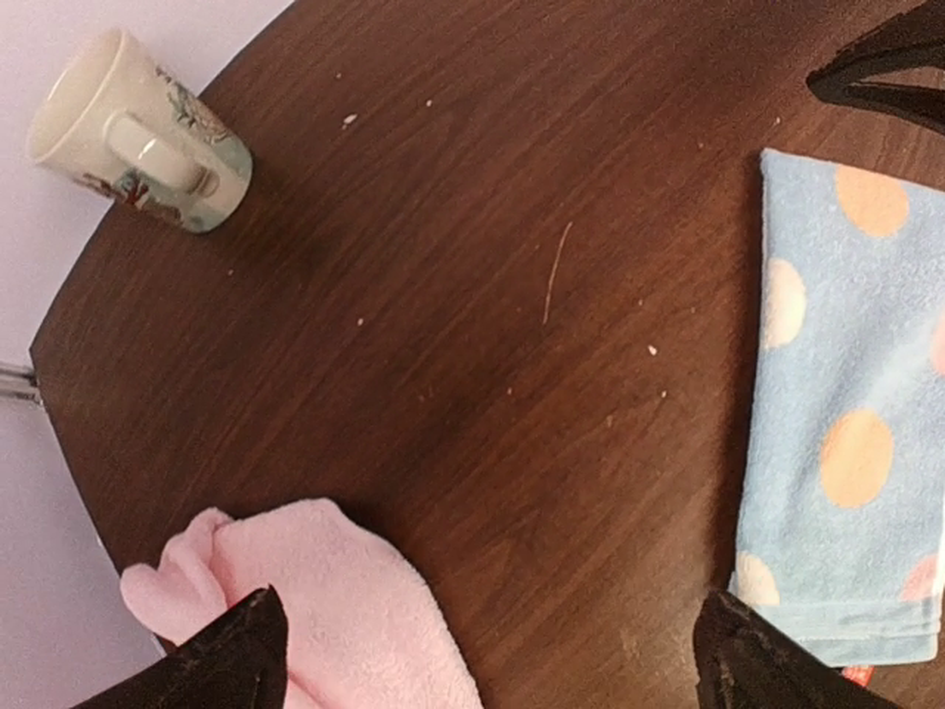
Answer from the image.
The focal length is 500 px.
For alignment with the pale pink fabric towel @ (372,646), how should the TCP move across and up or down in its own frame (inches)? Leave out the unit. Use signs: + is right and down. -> (-2.3, 5.2)
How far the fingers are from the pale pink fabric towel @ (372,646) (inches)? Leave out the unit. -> 6.5
